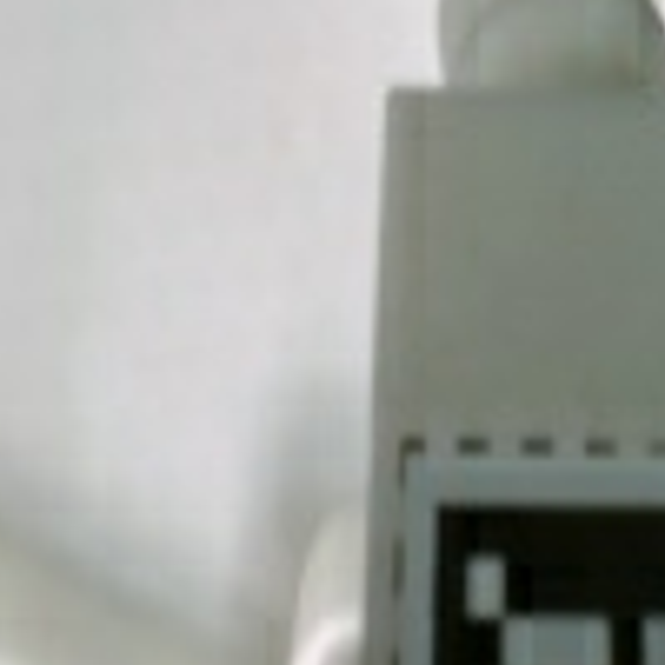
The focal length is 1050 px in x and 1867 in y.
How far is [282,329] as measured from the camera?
0.225m

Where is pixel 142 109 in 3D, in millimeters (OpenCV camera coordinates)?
(-38, -25, 220)

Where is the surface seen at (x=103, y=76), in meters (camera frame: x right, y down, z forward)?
(-0.045, -0.029, 0.220)

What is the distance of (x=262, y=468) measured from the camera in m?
0.232

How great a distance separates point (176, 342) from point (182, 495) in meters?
0.020

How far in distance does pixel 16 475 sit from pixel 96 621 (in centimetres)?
2.4

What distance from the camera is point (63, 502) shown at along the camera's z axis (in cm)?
23.8

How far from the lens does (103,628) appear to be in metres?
0.241

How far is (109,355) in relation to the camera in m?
0.231

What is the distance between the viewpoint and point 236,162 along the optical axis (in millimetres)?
220

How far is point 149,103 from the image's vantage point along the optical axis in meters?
0.220

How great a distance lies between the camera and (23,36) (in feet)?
0.722

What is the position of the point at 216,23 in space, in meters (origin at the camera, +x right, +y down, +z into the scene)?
(-0.023, -0.035, 0.215)

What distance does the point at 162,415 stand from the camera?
0.762 feet

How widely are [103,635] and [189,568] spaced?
2.1 centimetres

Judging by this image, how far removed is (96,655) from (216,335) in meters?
0.049
